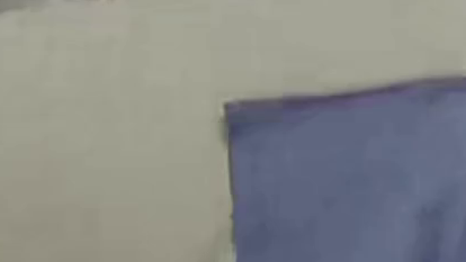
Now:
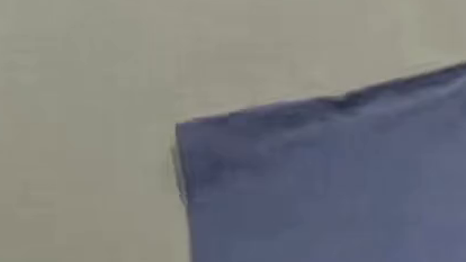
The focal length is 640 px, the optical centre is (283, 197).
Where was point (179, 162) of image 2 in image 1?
[233, 120]
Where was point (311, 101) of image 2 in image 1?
[329, 91]
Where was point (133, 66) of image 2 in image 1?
[198, 70]
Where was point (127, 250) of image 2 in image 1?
[193, 163]
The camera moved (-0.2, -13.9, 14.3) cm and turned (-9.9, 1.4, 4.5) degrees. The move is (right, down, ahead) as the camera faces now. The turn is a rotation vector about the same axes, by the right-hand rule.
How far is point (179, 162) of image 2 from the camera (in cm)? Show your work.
In image 1: (233, 120)
Lens distortion: small
Corrected for the turn = (233, 120) rotated by (9.9, -1.4, -4.5) degrees = (205, 9)
Disparity in y = 9 - 162 = -153 px
Pixels from centre = 9 - 197 = -188 px
Depth = (focal length * move down - pixels from centre * move ahead) / disparity = (640 * (-13.9) - (-188) * 14.3) / (-153) = (-8896 - (-2688.4)) / (-153) = -6207.6 / (-153) = 40.6 cm
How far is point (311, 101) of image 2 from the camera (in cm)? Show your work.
In image 1: (329, 91)
Lens distortion: small
Corrected for the turn = (329, 91) rotated by (9.9, -1.4, -4.5) degrees = (302, -30)
Disparity in y = -30 - 101 = -131 px
Pixels from centre = -30 - 197 = -227 px
Depth = (focal length * move down - pixels from centre * move ahead) / disparity = (640 * (-13.9) - (-227) * 14.3) / (-131) = (-8896 - (-3246.1)) / (-131) = -5649.9 / (-131) = 43.1 cm
